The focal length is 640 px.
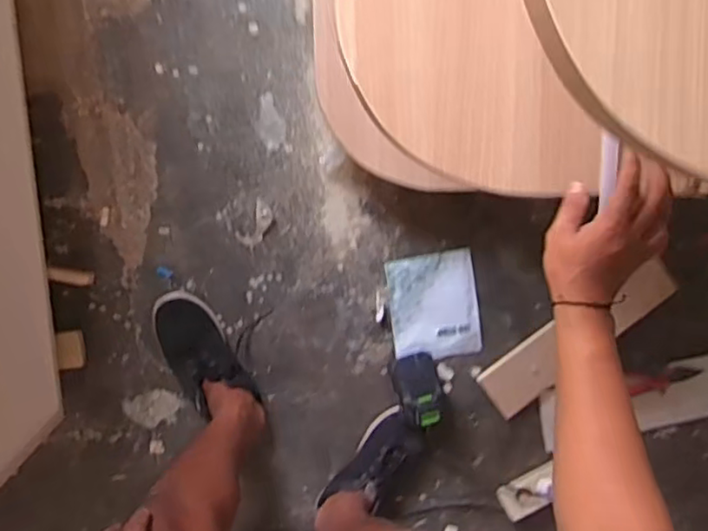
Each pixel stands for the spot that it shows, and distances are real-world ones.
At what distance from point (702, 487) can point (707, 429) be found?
0.382 feet

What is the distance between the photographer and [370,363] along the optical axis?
3.783 feet

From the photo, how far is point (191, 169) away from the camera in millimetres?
1062

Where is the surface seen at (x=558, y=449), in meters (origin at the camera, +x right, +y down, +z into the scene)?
(0.176, 0.158, 0.553)

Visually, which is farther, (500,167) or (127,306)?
(127,306)

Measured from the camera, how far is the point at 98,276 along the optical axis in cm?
106.9

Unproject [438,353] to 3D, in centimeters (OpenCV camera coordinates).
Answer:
(15.5, 16.1, 117.4)

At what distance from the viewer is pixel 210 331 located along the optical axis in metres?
1.052

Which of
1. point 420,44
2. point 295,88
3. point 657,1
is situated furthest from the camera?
point 295,88

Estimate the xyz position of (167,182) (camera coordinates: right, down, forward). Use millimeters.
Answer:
(-311, -138, 1064)

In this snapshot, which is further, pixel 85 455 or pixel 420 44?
pixel 85 455

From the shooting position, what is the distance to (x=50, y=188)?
1.032 m

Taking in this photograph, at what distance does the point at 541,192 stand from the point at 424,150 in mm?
124

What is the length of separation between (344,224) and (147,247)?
1.104 ft

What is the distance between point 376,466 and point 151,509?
1.627 ft

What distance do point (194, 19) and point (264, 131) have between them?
207 millimetres

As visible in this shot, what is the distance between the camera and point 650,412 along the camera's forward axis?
1.301m

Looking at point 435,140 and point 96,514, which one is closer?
point 435,140

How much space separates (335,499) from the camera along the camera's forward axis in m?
1.125

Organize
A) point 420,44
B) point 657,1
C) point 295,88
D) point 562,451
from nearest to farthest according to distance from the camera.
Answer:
point 657,1
point 562,451
point 420,44
point 295,88

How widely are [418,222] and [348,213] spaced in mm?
127

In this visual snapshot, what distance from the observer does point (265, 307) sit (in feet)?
3.665

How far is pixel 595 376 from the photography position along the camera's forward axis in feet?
1.795
